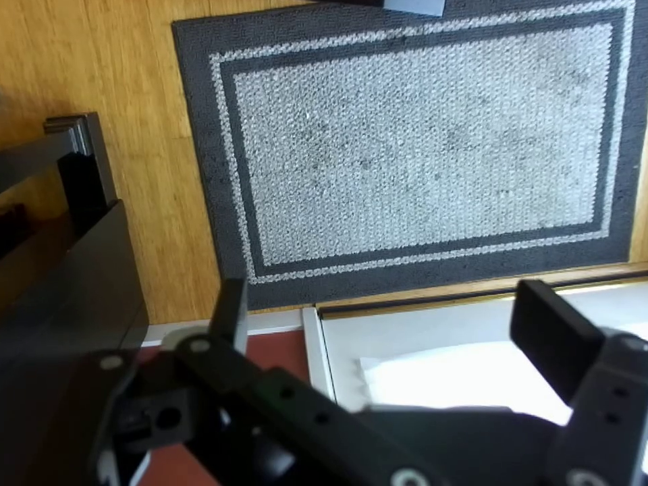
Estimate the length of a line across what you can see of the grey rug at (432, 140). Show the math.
Physical size ~ 121.6 cm
Endpoints: (199, 168), (646, 115)
Size in the image = sqrt((646 - 199)**2 + (168 - 115)**2) = 450 px
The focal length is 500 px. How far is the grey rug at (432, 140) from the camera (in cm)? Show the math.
Depth = focal length * physical size / size in the image = 500 * 121.6 / 450 = 135.1 cm
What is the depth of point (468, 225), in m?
1.439
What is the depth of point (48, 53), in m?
1.222
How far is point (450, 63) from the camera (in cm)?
126.1
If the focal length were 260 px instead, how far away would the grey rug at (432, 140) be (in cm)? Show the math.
Depth = focal length * physical size / size in the image = 260 * 121.6 / 450 = 70.3 cm
